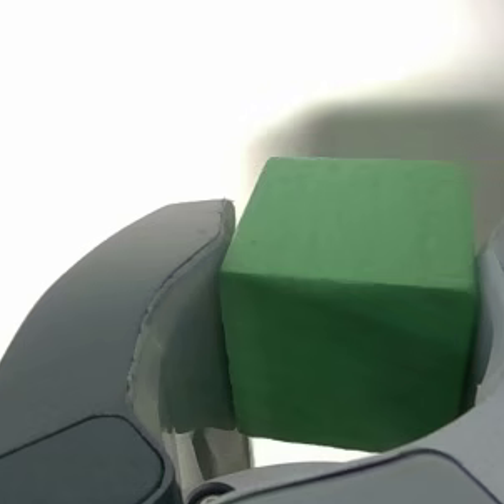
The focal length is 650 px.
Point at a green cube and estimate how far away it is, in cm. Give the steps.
Location: (349, 296)
Edges: (220, 301), (475, 307)
Apparent span = √((475 - 220)² + (307 - 301)²) = 255 px
Real span ≈ 3.9 cm
Depth = focal length · real span / apparent span = 650 · 3.9 / 255 = 9.9 cm
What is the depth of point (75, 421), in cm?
7.5
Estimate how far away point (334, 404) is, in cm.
11.3
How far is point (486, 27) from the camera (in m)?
0.149
